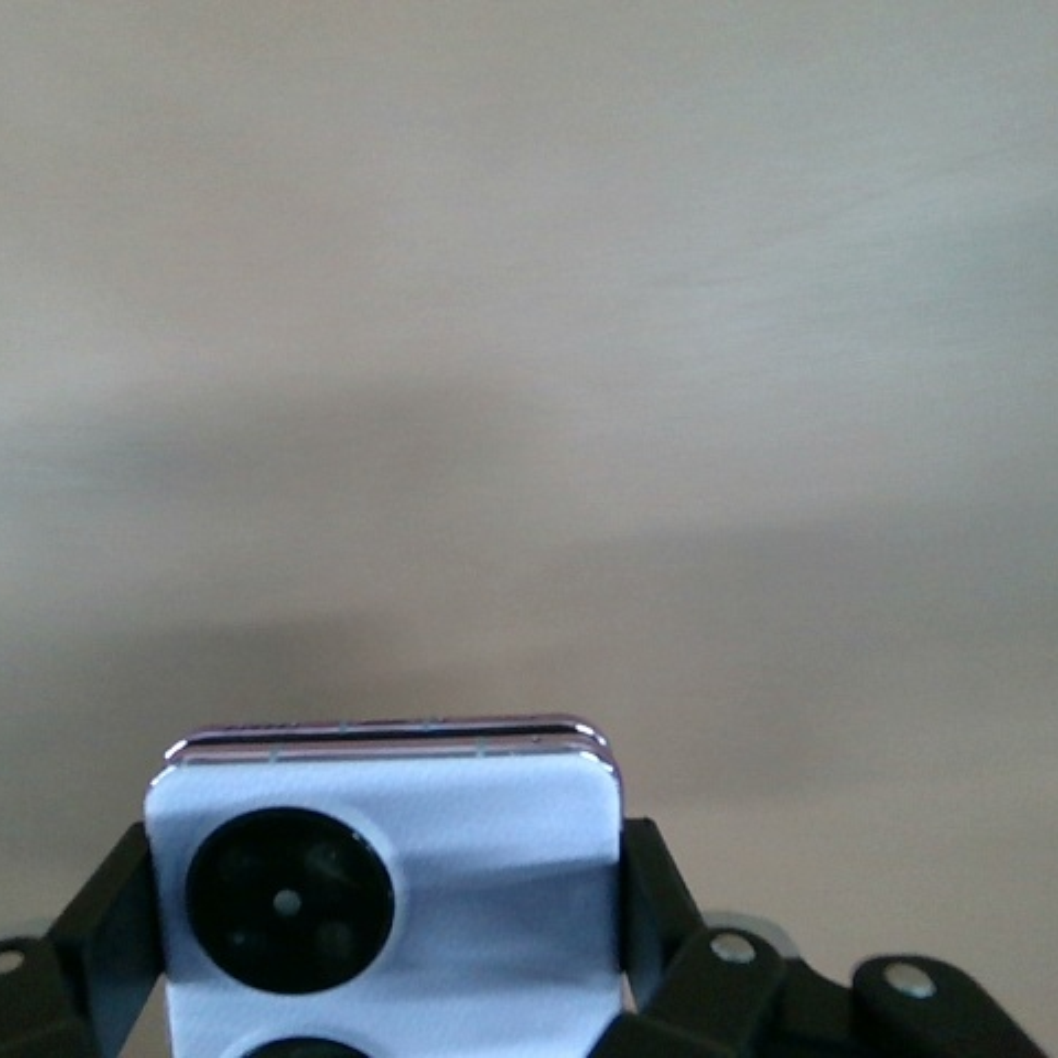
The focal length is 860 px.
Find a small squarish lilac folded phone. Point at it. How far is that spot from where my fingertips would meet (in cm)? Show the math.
Where the fingertips would meet: pixel (394, 843), depth ~ 16.4 cm
Small squarish lilac folded phone: pixel (384, 895), depth ~ 13.0 cm
Forward = object depth - fingertip depth = 13.0 - 16.4 = -3.4 cm
Right of the fingertips ~ 0.1 cm
Down from the fingertips ~ -0.4 cm
Distance = sqrt(forward**2 + right**2 + down**2) = sqrt((-3.4)**2 + 0.1**2 + (-0.4)**2) = 3.4 cm
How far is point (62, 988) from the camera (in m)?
0.103
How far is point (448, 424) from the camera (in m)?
0.258
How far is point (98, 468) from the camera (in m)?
0.264
